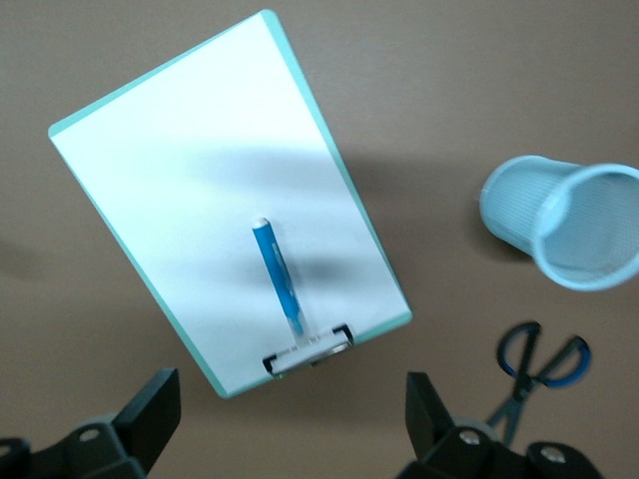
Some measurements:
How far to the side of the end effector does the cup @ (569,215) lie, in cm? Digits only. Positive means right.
23.7
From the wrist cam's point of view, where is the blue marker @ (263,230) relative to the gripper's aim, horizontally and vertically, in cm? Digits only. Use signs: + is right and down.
(-4.0, -4.8)
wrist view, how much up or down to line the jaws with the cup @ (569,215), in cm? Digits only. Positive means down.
-6.2
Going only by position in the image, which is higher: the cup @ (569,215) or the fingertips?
the cup @ (569,215)
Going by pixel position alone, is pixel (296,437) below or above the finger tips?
below
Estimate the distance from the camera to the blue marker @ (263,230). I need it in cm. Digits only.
34.5
